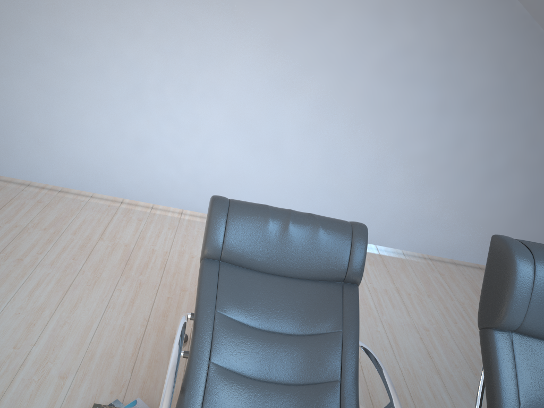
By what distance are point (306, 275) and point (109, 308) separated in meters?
1.27

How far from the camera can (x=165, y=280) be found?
3.07m

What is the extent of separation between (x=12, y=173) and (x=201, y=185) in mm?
1507

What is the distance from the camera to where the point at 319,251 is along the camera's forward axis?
2.09 meters

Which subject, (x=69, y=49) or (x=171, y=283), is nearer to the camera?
(x=171, y=283)

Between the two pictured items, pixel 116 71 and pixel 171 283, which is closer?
pixel 171 283

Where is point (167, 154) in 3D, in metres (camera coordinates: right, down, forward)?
(-0.84, -0.40, 3.76)

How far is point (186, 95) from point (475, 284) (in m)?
2.86

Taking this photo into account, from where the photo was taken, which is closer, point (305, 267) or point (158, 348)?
point (305, 267)

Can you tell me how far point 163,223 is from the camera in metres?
3.75

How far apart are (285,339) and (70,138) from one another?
262 cm

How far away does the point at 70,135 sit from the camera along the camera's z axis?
3.67 meters

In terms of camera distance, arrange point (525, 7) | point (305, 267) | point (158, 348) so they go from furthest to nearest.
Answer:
point (525, 7), point (158, 348), point (305, 267)

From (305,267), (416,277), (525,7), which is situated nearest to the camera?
(305,267)

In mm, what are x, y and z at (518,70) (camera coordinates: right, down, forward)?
(1890, -1019, 3608)

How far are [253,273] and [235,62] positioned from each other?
78.2 inches

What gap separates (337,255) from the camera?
6.87 ft

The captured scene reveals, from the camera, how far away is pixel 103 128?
3.66 metres

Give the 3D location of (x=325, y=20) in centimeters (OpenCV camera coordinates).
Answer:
(39, -133, 340)

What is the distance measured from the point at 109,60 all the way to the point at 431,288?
304 cm

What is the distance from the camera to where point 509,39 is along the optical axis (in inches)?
138

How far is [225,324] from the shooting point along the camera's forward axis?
1.87m

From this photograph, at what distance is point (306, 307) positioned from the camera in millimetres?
2011
